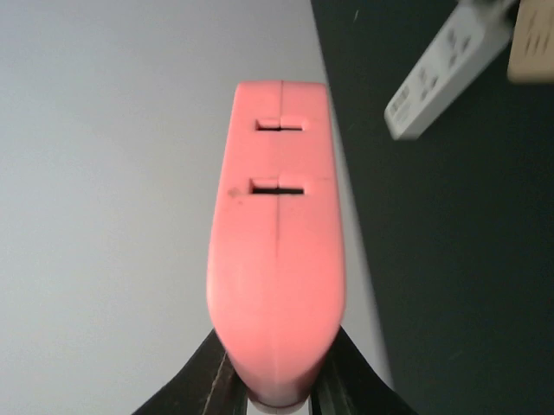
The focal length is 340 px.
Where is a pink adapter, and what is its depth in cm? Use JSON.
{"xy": [275, 261], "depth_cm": 4.9}
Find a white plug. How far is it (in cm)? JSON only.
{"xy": [473, 35], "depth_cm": 30.4}
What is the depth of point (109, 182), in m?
0.57
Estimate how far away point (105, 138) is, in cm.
58.1
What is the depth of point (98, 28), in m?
0.62
